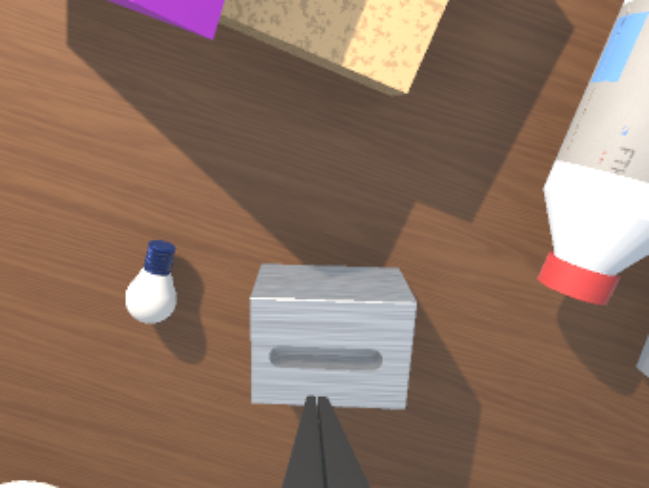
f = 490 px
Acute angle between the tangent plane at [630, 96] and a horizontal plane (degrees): 53 degrees
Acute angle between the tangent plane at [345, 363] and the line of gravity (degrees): 9 degrees
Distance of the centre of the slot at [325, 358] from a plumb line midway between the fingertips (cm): 2.0 cm
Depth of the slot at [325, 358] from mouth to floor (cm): 1.3 cm
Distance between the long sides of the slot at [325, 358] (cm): 1.1 cm
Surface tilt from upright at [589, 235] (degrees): 41 degrees
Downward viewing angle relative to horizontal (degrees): 75 degrees
